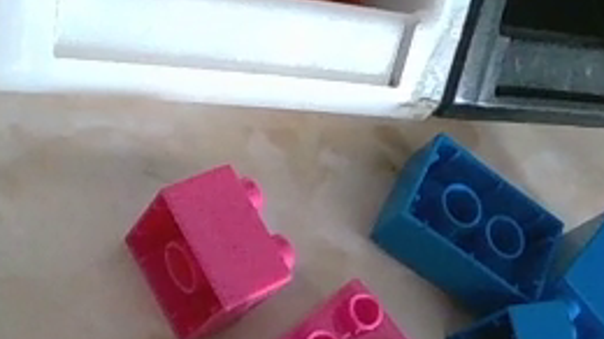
To be placed on the pink brick at column 347, row 335, does the blocky pink plastic lego at column 203, row 247 have to go down or up in the frame?
1: down
2: up
Answer:
1: down
The blocky pink plastic lego at column 203, row 247 stays put; if you carried the blue brick at column 456, row 224 there, would you move it right or left across the image?
1: left
2: right
Answer:
1: left
which direction does the blue brick at column 456, row 224 need to be dragged to reach the pink brick at column 347, row 335, right or left?
1: right
2: left
Answer:
2: left
with the blue brick at column 456, row 224 as reference, is the pink brick at column 347, row 335 up or down in the image
1: up
2: down
Answer:
2: down
Is the blue brick at column 456, row 224 broader than 3 cm?
1: Yes
2: No
Answer:
1: Yes
